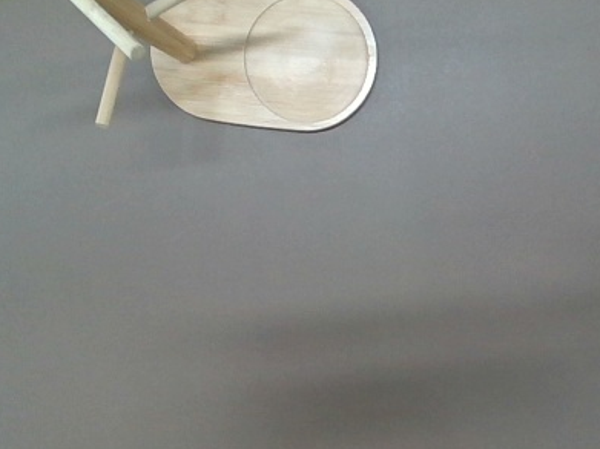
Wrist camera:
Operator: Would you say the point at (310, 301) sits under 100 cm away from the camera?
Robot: yes
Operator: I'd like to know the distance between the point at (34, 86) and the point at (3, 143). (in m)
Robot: around 0.067 m
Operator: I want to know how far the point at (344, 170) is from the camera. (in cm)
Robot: around 59.5 cm
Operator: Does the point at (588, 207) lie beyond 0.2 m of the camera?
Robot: yes
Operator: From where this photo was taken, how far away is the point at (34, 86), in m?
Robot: around 0.636 m
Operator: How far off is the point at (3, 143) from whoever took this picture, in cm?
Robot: around 64.6 cm
